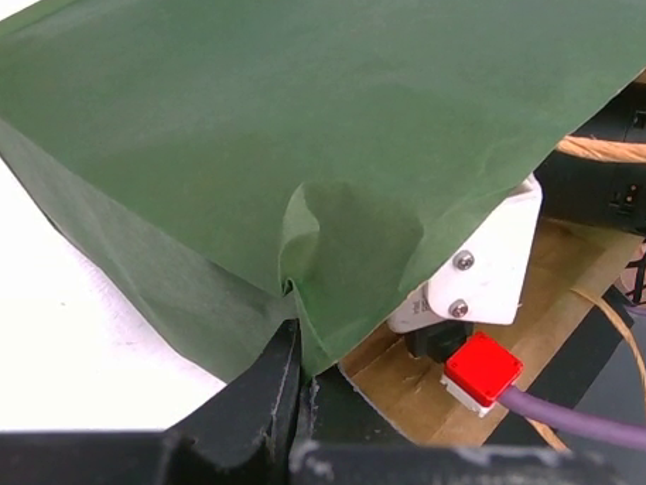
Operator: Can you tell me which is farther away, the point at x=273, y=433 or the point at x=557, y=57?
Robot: point at x=557, y=57
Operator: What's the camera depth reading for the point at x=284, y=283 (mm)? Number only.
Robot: 119
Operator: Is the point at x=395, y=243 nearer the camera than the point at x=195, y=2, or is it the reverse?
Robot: point at x=395, y=243
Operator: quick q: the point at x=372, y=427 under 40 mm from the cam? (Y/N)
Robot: N
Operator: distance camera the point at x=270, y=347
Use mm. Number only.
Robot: 122
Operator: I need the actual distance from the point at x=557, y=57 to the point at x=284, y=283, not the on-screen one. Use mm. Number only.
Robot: 96
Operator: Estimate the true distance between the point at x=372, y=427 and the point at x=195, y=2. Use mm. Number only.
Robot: 201
